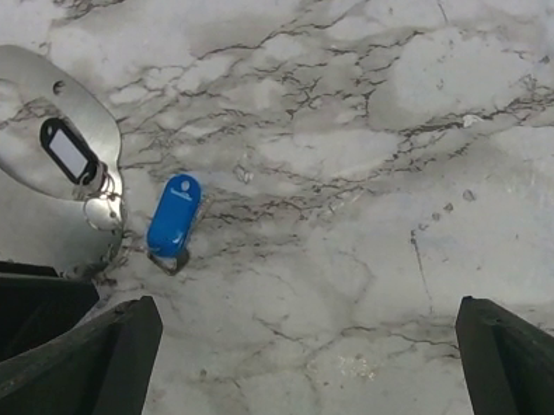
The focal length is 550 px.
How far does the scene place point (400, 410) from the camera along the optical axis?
27.7 cm

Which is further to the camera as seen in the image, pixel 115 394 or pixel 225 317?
pixel 225 317

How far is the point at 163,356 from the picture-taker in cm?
32.1

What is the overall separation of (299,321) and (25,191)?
0.620ft

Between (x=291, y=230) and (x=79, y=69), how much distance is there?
162 millimetres

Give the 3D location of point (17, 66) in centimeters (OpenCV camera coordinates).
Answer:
(-15.8, -8.6, 35.5)

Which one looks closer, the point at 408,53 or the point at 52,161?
the point at 408,53

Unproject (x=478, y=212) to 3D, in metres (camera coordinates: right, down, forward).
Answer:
(0.101, 0.002, 0.268)

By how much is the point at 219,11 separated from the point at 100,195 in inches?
4.96

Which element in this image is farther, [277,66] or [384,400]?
[277,66]

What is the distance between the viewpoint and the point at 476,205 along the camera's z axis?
268 mm

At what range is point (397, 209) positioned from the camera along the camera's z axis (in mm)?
281

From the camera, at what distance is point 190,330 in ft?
1.036

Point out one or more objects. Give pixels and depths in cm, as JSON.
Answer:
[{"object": "blue key", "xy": [174, 213], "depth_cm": 31.4}, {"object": "disc", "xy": [6, 168], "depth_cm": 35.8}]

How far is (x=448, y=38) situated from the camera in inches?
10.82

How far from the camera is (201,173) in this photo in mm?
315

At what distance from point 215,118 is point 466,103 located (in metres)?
0.135

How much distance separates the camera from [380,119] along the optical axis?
0.934 ft
